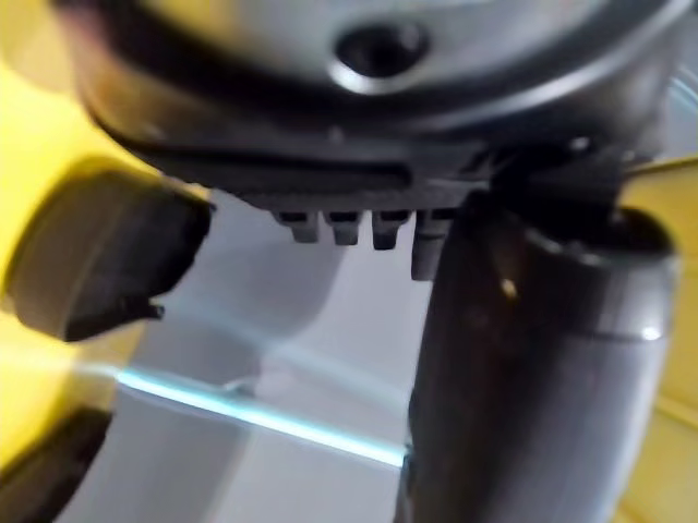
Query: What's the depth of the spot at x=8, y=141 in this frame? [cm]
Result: About 14.0 cm from the camera.
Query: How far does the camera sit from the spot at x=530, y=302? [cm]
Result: The spot at x=530, y=302 sits about 4.6 cm away.
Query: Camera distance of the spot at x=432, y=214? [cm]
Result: Maybe 9.5 cm.
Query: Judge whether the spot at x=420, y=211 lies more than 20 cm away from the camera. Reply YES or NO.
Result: NO
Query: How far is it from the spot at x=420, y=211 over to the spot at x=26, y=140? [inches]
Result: Somewhere around 7.5 in.
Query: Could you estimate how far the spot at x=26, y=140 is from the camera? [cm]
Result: Maybe 15.0 cm.
